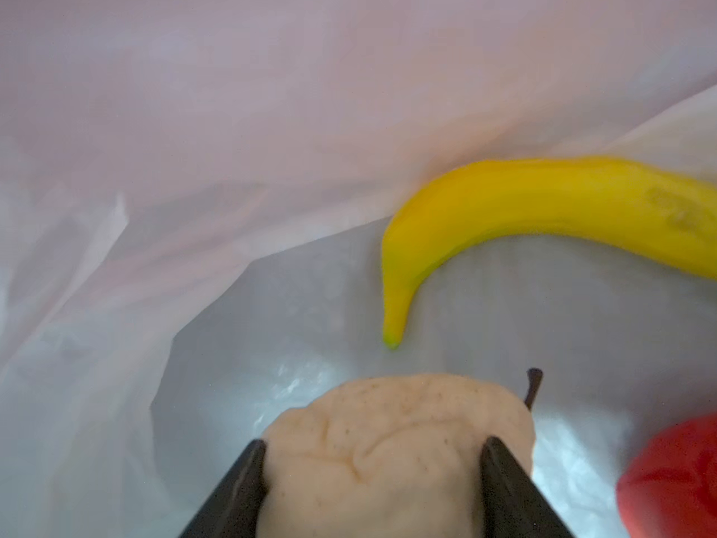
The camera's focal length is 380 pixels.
nearer the camera? pixel (373,344) or pixel (402,406) Pixel (402,406).
nearer the camera? pixel (238,409) or pixel (562,248) Pixel (562,248).
nearer the camera? pixel (636,291) or pixel (408,393) Pixel (408,393).
